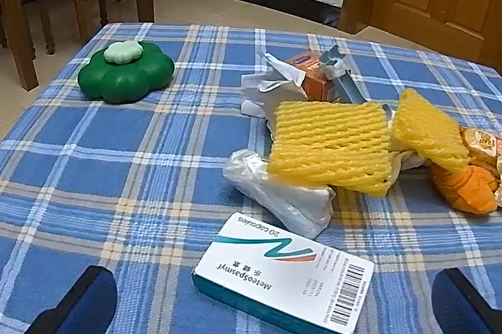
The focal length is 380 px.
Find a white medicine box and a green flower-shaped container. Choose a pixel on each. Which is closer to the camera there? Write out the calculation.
White medicine box: at (284, 286), depth: about 18.6 cm
Green flower-shaped container: at (125, 76), depth: about 31.6 cm
Compare the depths: 18.6 < 31.6
Closer: white medicine box
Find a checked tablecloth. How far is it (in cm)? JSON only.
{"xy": [135, 185], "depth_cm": 25.4}
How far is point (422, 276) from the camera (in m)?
0.22
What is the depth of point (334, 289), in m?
0.19
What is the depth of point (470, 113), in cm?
37.2
